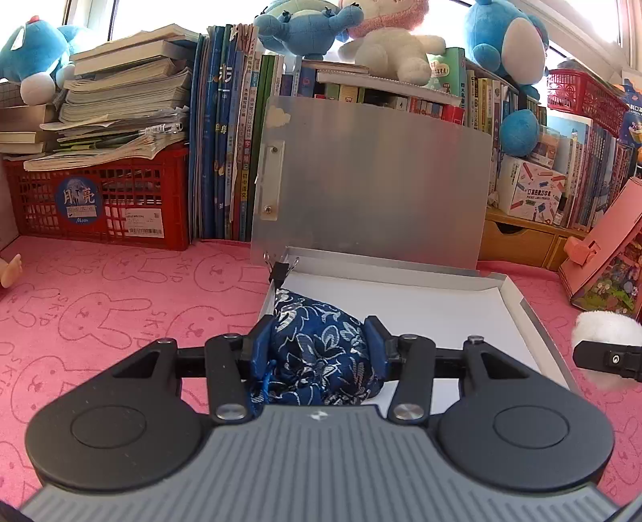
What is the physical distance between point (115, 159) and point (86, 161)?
0.04m

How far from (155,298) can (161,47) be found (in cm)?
27.8

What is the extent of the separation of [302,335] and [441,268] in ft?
0.90

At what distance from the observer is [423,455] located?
0.05m

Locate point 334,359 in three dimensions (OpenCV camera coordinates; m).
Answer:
(0.006, 0.046, 0.124)

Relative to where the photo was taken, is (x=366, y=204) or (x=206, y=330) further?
(x=366, y=204)

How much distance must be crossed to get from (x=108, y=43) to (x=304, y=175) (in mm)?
332

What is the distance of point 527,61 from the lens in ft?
1.12

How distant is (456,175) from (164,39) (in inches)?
15.91

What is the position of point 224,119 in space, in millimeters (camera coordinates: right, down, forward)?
(-114, -158, 318)

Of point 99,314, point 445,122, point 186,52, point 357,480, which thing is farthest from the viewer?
point 445,122

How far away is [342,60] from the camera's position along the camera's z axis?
1.290 feet

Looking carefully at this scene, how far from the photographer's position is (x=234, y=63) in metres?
0.29

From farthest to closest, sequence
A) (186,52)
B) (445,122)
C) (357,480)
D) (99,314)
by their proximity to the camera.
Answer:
(445,122) → (186,52) → (99,314) → (357,480)

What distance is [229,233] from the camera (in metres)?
0.39

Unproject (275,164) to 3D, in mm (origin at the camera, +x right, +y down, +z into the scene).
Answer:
(-54, -106, 348)

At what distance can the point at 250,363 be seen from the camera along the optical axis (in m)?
0.10

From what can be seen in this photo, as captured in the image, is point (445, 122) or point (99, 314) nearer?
point (99, 314)

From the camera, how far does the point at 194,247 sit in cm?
37.7

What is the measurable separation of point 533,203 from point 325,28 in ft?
1.37

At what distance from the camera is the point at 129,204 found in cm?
33.8

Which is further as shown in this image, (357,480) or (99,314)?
(99,314)

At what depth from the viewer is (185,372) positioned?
0.297 feet
